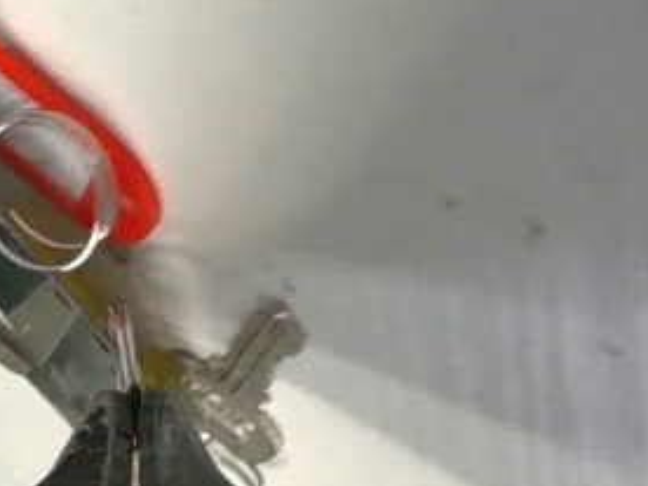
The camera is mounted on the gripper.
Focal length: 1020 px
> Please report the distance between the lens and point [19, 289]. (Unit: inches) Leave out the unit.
7.1
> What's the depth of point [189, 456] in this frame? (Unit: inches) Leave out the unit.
4.3
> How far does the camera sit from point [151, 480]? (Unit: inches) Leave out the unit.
4.0
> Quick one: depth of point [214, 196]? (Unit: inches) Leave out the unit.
5.3
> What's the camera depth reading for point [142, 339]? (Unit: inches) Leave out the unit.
7.1
